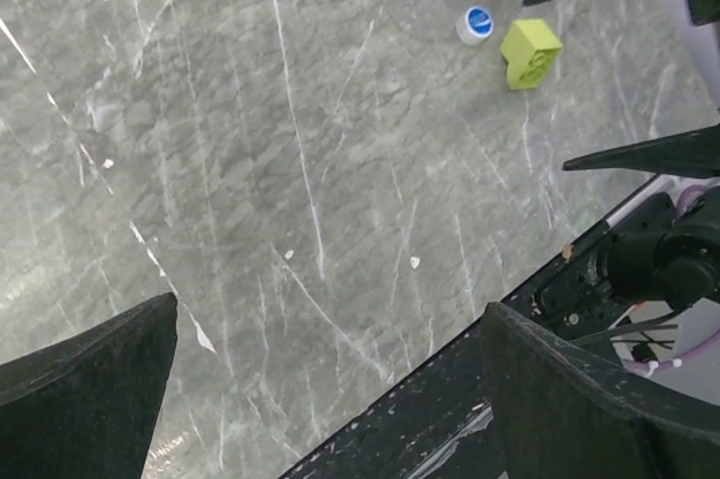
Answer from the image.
[INFO] the white cap located at (x=475, y=24) width (real): 3.3 cm.
[INFO] true width of the yellow-green block located at (x=532, y=47): 4.9 cm.
